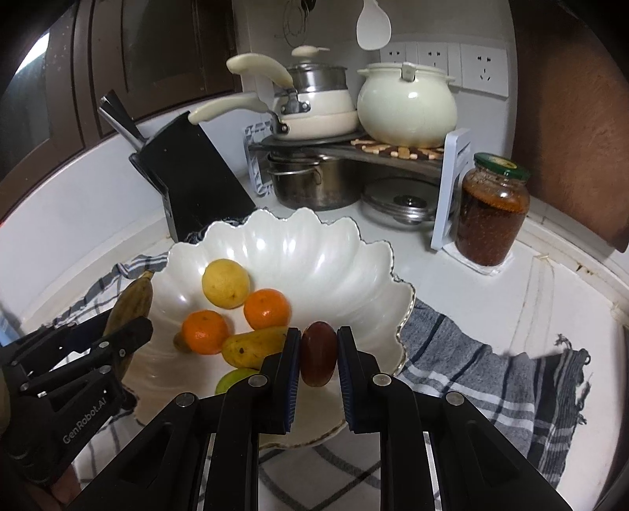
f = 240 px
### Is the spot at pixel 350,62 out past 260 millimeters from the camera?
yes

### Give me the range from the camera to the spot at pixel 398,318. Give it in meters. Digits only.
0.181

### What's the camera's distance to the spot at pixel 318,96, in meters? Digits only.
0.333

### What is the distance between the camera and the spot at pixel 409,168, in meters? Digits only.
0.273

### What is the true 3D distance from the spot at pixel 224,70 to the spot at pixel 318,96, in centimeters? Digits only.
31.3

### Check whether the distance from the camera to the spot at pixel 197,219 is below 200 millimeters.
no

